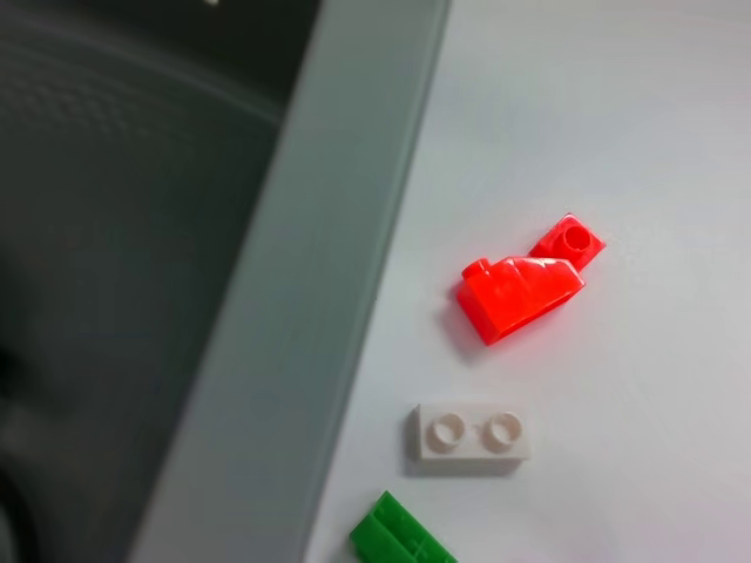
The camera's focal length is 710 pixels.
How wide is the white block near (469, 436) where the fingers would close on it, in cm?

1.7 centimeters

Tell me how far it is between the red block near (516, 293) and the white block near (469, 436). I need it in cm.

4.5 centimeters

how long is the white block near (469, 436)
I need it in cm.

3.1 centimeters

